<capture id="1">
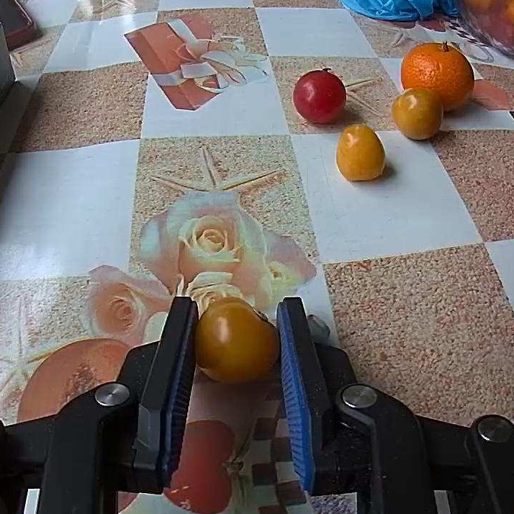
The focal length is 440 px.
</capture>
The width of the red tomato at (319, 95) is 24 mm.
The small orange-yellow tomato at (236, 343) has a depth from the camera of 107 mm.
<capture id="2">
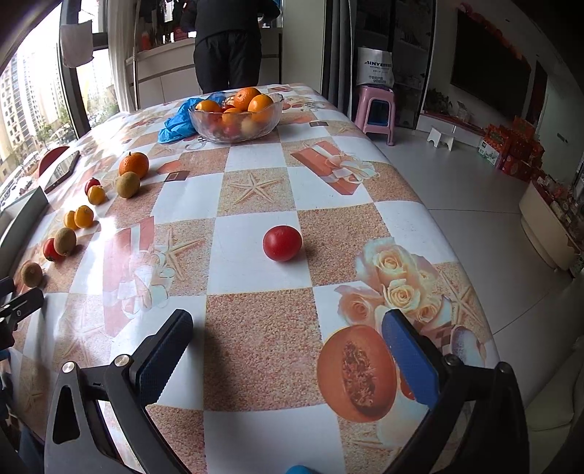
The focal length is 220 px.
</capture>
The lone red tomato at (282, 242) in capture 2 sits 126 mm from the camera.
